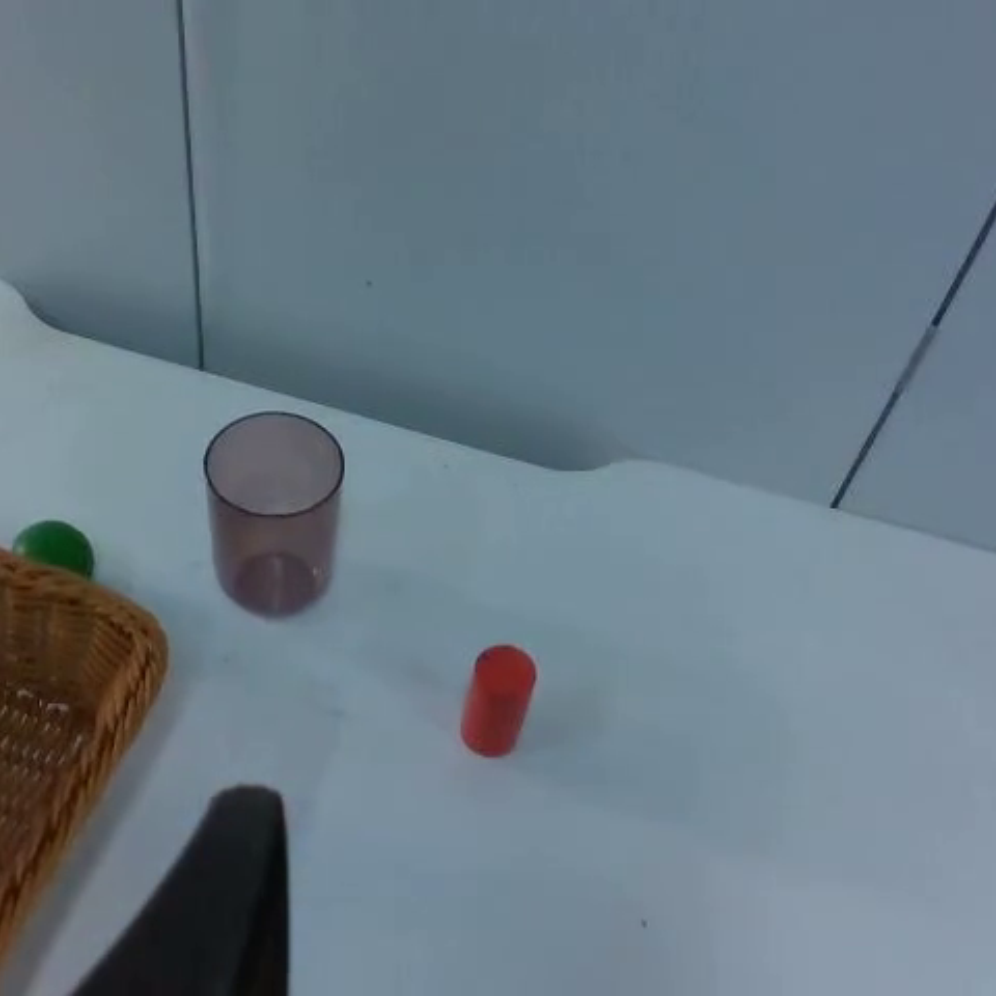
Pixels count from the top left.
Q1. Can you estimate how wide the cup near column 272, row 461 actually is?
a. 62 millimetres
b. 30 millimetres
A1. a. 62 millimetres

